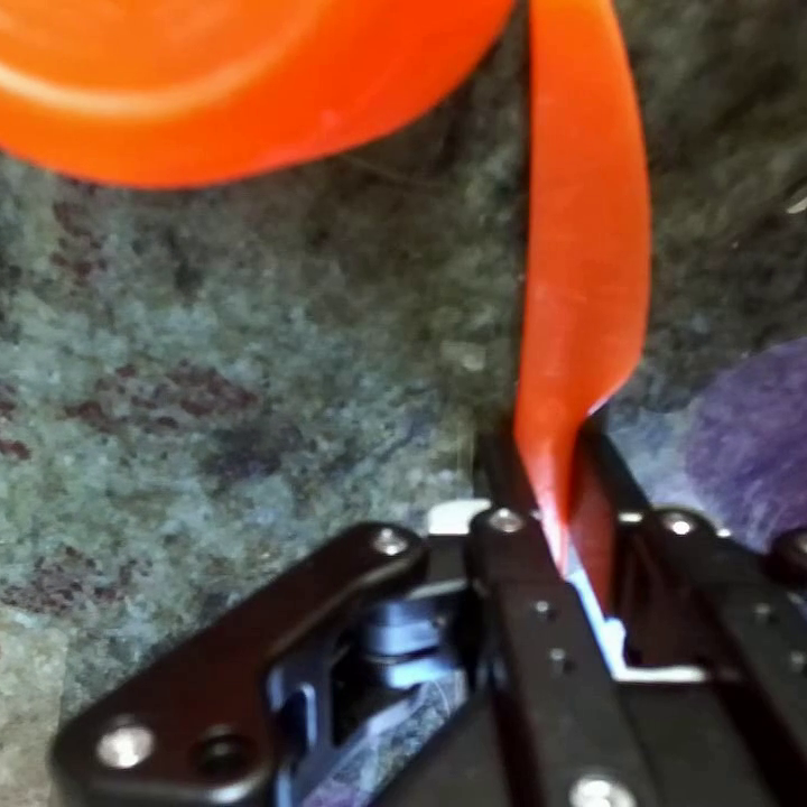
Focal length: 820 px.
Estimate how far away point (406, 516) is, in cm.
18.1
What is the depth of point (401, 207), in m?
0.150
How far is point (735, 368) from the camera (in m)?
0.160
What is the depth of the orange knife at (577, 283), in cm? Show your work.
Actual size: about 2.3 cm
Endpoints: (526, 282), (649, 286)
Size in pixels = sqrt((649 - 526)^2 + (286 - 282)^2) = 123 px
Distance from the camera = focal length * actual size / size in pixels = 820 * 2.3 / 123 = 15.3 cm
